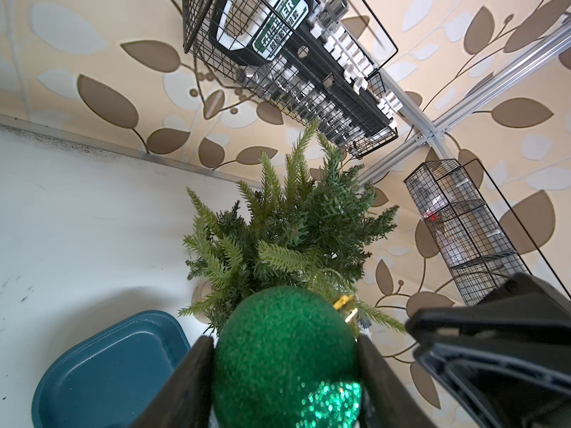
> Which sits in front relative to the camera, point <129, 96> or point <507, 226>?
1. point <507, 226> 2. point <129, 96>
2. point <129, 96>
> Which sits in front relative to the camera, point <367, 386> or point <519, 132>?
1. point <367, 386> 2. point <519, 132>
1. point <367, 386>
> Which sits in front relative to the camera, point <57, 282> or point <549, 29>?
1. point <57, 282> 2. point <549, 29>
1. point <57, 282>
